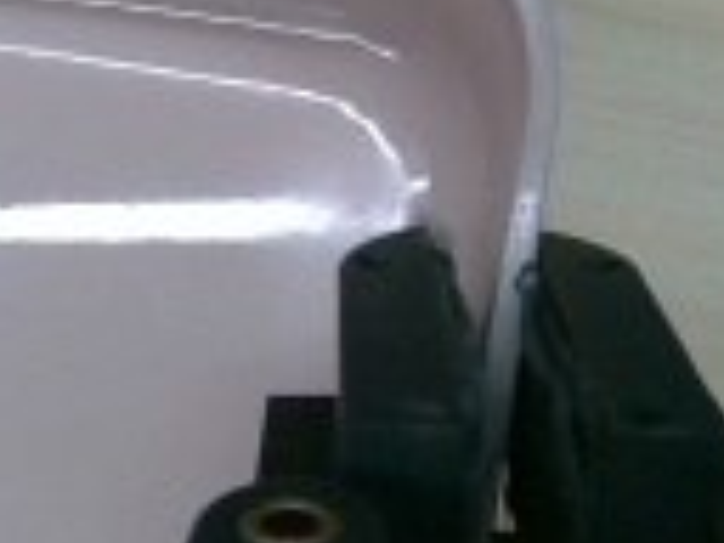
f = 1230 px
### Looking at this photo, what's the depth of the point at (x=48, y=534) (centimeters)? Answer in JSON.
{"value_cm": 17.1}

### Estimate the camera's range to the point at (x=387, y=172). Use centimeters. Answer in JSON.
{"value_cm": 17.6}

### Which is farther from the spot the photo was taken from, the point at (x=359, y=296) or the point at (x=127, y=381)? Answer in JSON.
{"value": "point at (x=127, y=381)"}

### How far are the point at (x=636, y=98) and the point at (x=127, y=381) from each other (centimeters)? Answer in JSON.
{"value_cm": 10.7}

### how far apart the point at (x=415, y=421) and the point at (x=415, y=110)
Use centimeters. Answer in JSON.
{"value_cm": 10.1}

